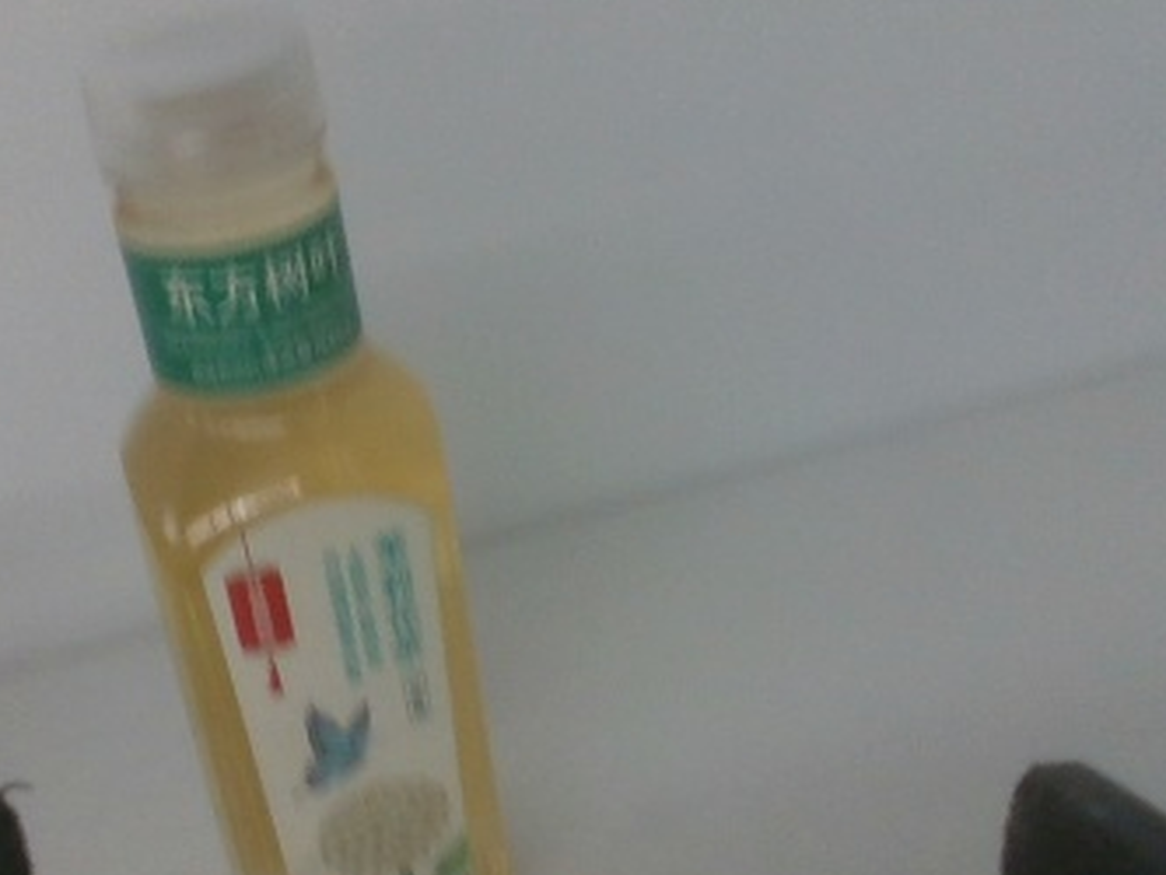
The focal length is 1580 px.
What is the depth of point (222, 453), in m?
0.29
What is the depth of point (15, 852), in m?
0.12
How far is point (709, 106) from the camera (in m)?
0.46
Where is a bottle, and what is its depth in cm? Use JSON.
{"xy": [306, 530], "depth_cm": 29.6}
